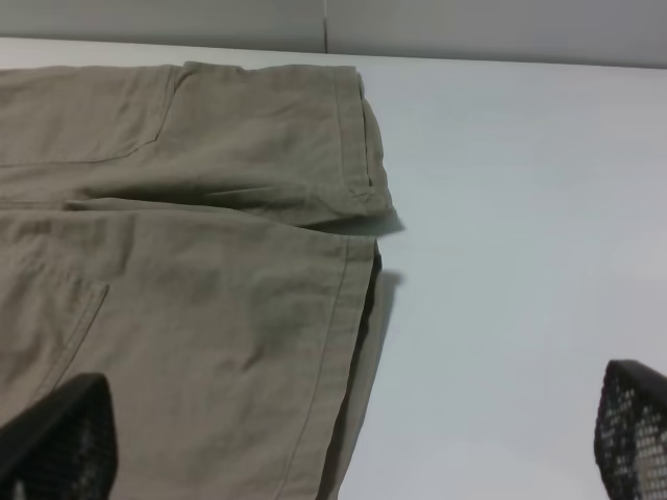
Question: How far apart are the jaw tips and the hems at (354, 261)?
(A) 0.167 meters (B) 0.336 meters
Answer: (B) 0.336 meters

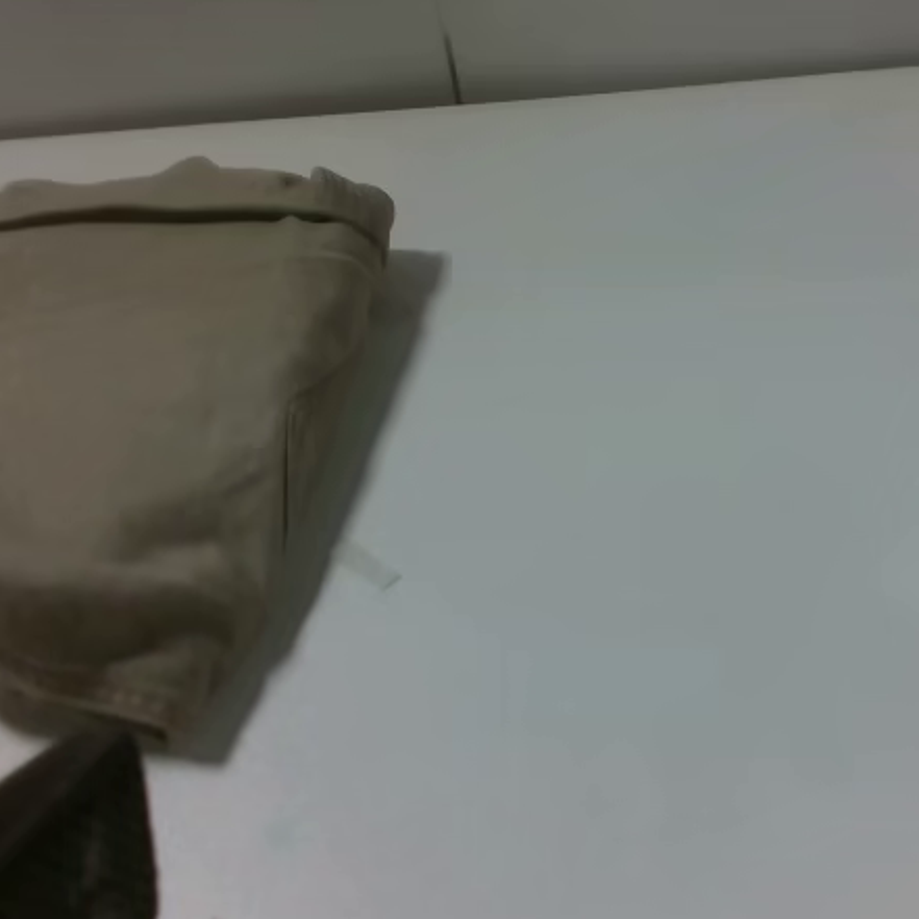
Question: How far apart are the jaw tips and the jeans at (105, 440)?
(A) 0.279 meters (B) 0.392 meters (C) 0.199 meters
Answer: (B) 0.392 meters

